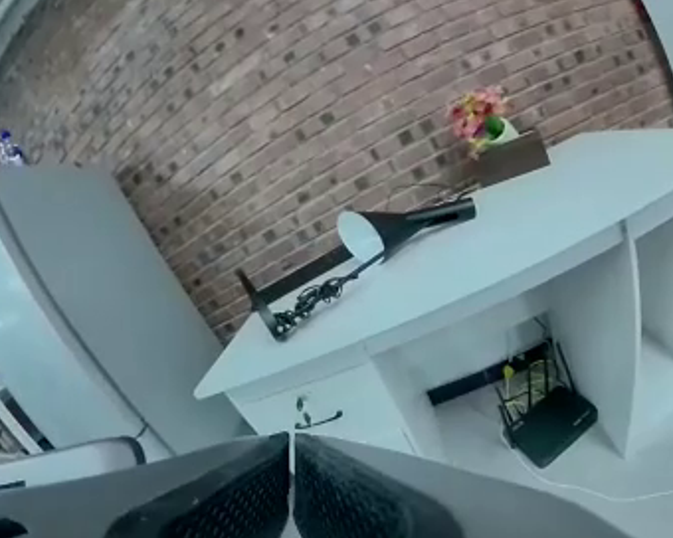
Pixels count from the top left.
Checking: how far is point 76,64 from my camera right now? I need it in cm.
83.6 cm.
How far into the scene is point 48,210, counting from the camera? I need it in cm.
60.1 cm.
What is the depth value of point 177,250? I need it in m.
1.060 m.
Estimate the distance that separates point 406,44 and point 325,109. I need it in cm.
33.1 cm.
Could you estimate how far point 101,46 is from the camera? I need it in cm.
82.1 cm.
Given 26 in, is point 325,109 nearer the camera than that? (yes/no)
No.
